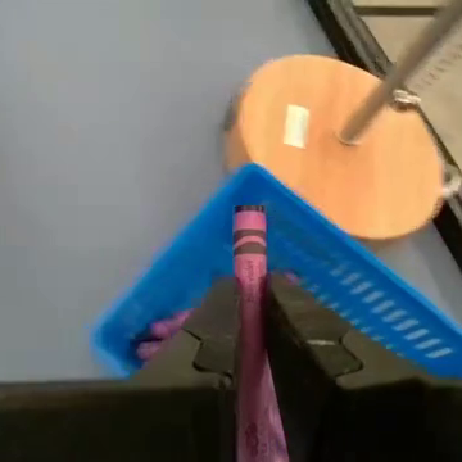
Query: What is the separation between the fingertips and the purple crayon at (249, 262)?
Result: ~1.3 cm
